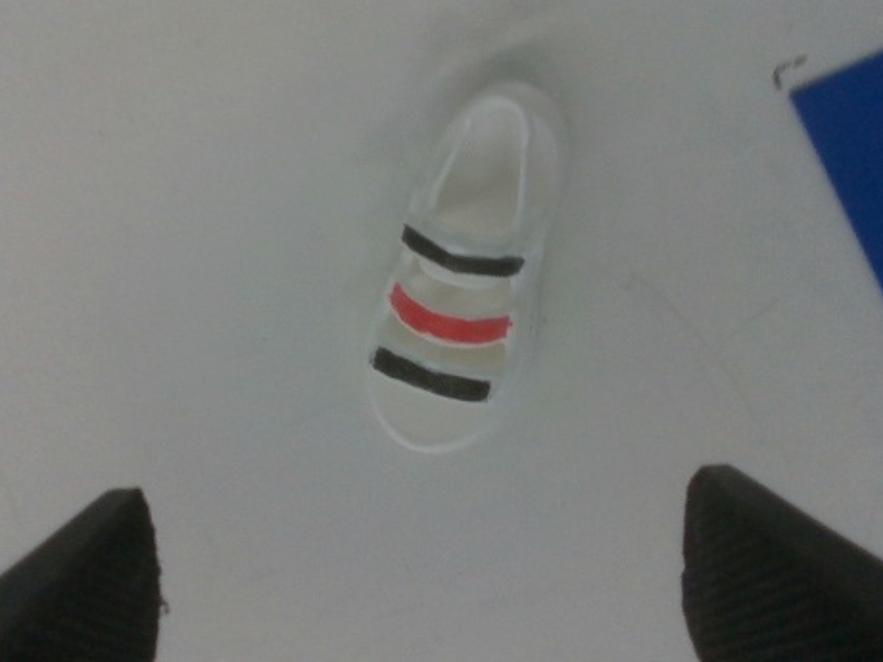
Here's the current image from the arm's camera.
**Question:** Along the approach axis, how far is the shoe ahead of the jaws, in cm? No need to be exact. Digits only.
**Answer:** 15

